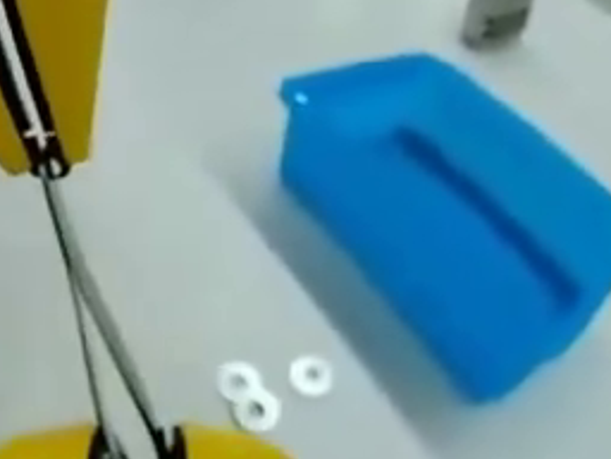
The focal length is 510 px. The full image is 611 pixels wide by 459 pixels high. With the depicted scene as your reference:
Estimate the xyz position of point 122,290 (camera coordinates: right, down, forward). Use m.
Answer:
(-0.073, 0.026, 0.196)

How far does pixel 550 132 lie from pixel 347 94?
0.221 m

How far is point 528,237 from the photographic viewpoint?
26.7cm

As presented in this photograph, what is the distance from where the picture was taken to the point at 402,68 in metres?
0.281

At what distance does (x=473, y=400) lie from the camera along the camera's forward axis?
19.7cm

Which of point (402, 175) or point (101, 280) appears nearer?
point (101, 280)

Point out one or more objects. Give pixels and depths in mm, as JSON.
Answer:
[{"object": "blue container", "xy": [459, 211], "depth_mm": 276}]

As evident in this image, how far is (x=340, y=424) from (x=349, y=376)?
0.021 metres

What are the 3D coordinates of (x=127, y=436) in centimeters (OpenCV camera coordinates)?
(-5.6, 7.2, 15.5)

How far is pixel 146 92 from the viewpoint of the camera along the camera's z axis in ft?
0.982

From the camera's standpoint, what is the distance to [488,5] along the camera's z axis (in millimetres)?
435

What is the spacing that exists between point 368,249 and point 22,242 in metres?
0.154

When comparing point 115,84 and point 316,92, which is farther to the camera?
point 115,84

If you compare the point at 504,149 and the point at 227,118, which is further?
the point at 227,118

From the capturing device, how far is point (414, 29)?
0.470m

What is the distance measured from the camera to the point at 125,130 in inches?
10.55

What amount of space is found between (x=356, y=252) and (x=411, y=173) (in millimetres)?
81

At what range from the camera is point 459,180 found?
29.2cm
